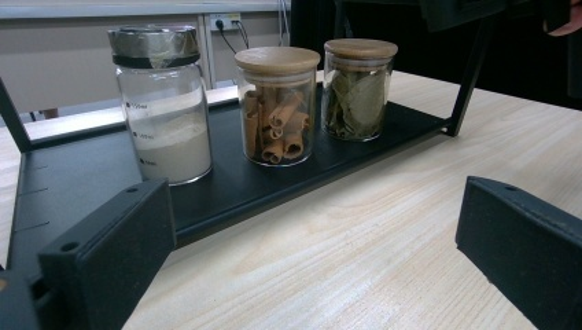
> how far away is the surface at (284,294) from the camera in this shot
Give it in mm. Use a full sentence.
Seen from the camera, the surface at (284,294) lies at a depth of 161 mm.
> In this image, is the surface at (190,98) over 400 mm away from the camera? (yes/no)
no
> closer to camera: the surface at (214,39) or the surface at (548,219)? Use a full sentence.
Between the surface at (214,39) and the surface at (548,219), the one that comes first in depth is the surface at (548,219).
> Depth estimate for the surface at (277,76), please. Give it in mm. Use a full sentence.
In this image, the depth of the surface at (277,76) is roughly 226 mm.
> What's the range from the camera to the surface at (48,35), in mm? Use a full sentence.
The surface at (48,35) lies at roughly 1219 mm from the camera.
